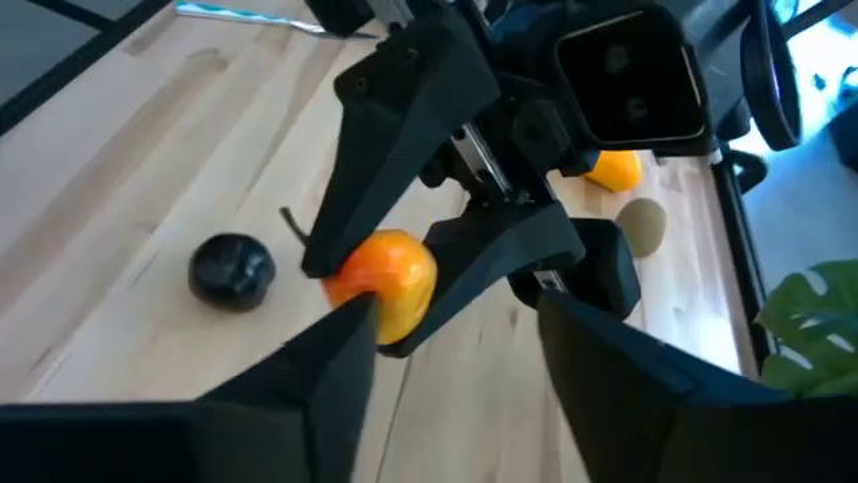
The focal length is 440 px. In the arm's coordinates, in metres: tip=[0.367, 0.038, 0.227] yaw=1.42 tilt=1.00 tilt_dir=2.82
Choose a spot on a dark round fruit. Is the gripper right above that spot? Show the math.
Dark round fruit: pixel (231, 269)
Where the gripper would land: (353, 463)
Offset right in the image ~ -0.100 m
Offset up in the image ~ 0.108 m
Image right, in the arm's axes = (cos(yaw), sin(yaw)) = (cos(1.42), sin(1.42)) = (0.150, 0.989)
Image up, in the arm's axes = (-sin(yaw), cos(yaw)) = (-0.989, 0.150)
Move = offset right * image right + offset up * image up = -0.100 * (0.150, 0.989) + 0.108 * (-0.989, 0.150) = (-0.122, -0.083) m
Target = tip + move = (0.367, 0.038) + (-0.122, -0.083) = (0.245, -0.045) m
Length of the move = sqrt((-0.122)**2 + (-0.083)**2) = 0.148 m
Lined up (within 0.02 m)? 0.148 >= 0.02, so no
